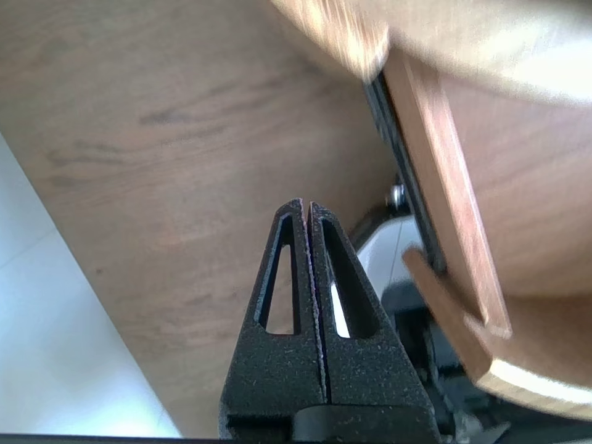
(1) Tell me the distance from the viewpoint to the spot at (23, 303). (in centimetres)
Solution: 68.7
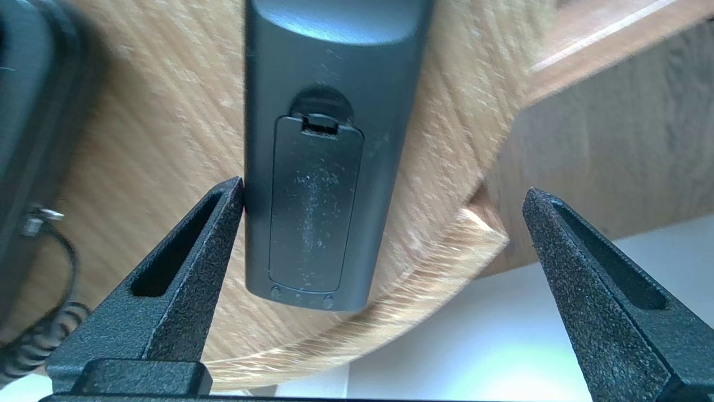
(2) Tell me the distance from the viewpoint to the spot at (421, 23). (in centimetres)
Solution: 9.3
